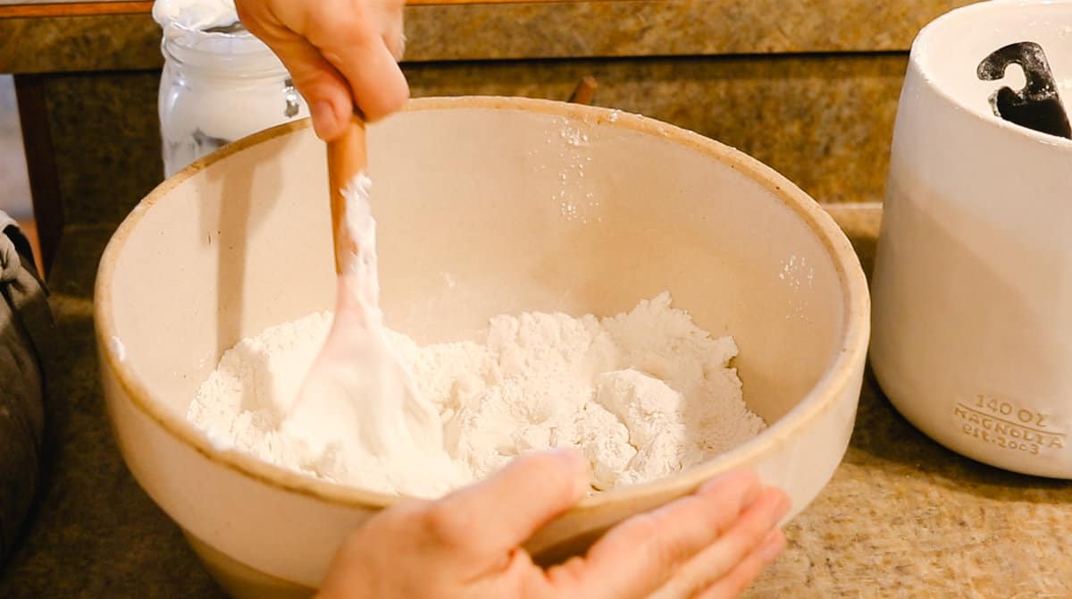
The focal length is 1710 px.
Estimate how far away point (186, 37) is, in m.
0.871
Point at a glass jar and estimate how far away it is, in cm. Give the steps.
Position in the image: (219, 90)
Endpoints: (160, 123), (278, 58)
Apparent size = sqrt((278 - 160)**2 + (123 - 58)**2) = 135 px
Actual size ~ 7.0 cm
Distance from the camera = focal length * actual size / apparent size = 1710 * 7.0 / 135 = 88.7 cm
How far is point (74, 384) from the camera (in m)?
0.900
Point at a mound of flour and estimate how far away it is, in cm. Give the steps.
Position in the image: (505, 400)
Endpoints: (188, 413), (736, 392)
Apparent size = sqrt((736 - 188)**2 + (413 - 392)**2) = 548 px
Actual size ~ 27.2 cm
Distance from the camera = focal length * actual size / apparent size = 1710 * 27.2 / 548 = 84.9 cm
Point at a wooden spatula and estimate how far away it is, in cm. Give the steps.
Position in the image: (359, 335)
Endpoints: (353, 119), (369, 451)
Apparent size = sqrt((369 - 353)**2 + (451 - 119)**2) = 332 px
Actual size ~ 15.7 cm
Distance from the camera = focal length * actual size / apparent size = 1710 * 15.7 / 332 = 80.9 cm
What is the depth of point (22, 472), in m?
0.792
